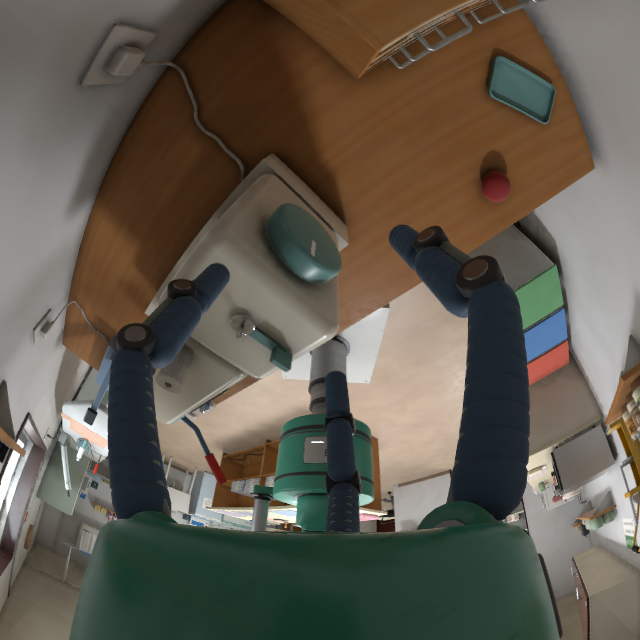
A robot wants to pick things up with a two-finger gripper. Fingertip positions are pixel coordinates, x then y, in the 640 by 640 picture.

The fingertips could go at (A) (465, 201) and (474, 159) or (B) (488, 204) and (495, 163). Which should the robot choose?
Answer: B

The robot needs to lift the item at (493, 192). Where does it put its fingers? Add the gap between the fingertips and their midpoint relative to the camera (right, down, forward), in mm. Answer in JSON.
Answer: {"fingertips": [[483, 202], [502, 166]], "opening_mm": 76, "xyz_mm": [296, -232, 380]}

